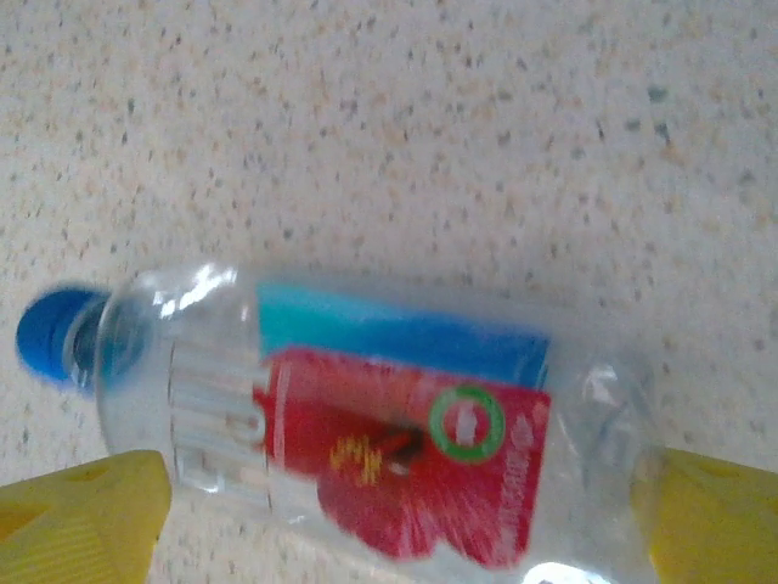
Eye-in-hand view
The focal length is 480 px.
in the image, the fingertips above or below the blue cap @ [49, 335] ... Below
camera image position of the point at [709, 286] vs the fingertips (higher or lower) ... Higher
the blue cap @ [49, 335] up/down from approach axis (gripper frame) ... Up by 4 mm
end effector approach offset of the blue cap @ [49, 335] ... 45 mm
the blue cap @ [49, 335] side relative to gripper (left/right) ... Left
